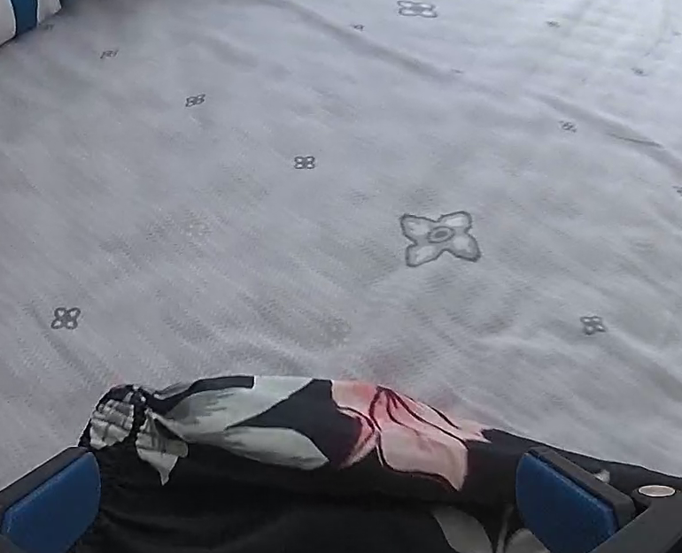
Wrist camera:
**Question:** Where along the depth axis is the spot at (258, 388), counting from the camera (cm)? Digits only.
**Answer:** 20.5

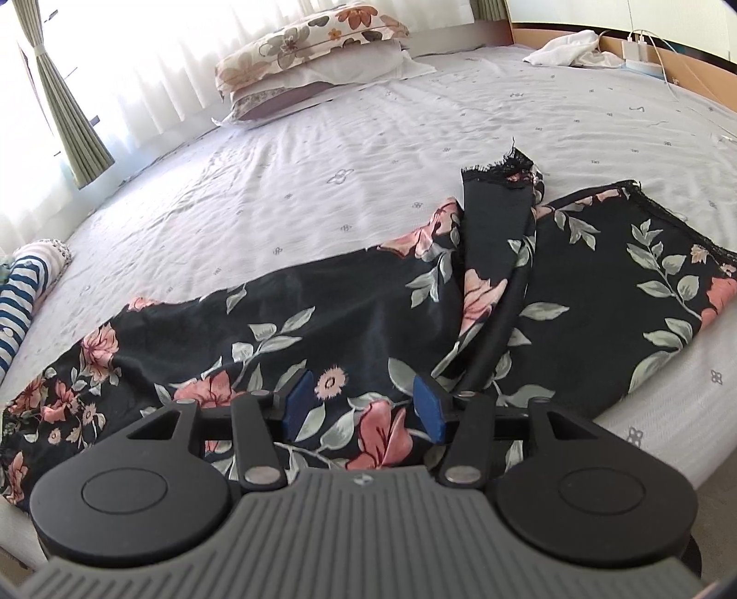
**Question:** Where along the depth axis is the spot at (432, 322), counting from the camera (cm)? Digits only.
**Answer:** 23.3

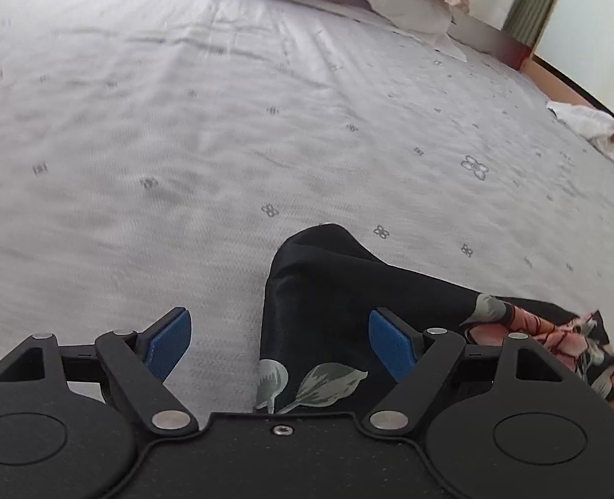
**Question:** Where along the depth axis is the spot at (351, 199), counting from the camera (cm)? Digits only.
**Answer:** 29.0

